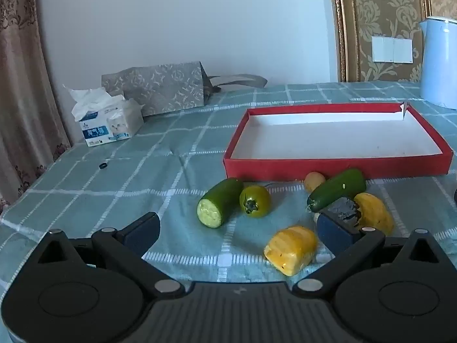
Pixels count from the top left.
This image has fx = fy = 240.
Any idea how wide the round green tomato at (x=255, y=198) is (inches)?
1.3

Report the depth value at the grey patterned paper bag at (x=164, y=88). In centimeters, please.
59.2

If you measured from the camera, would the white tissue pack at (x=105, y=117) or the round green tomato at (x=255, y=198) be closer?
round green tomato

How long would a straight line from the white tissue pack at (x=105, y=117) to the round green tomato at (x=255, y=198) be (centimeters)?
41.9

